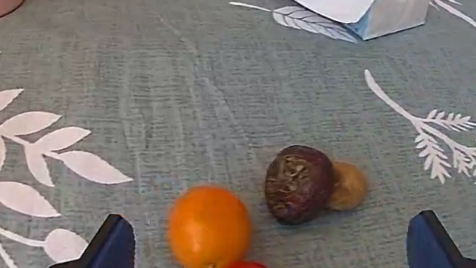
Suppose the picture is drawn on a screen starting at its bottom row. Which shows up first, the dark wrinkled fruit at column 301, row 177 or the big orange at column 208, row 232?
Answer:
The big orange
Trimming the image from the top edge downward, which of the big orange at column 208, row 232 or the dark wrinkled fruit at column 301, row 177 stays visible longer?
Answer:
The big orange
Asked to hand over the left-hand one of the two as seen in the picture, which would you give, the dark wrinkled fruit at column 301, row 177 or the big orange at column 208, row 232?
Answer:
The big orange
Does moving the big orange at column 208, row 232 rightward, as the camera sees it, eat into the gap between it and the dark wrinkled fruit at column 301, row 177?
Answer:
Yes
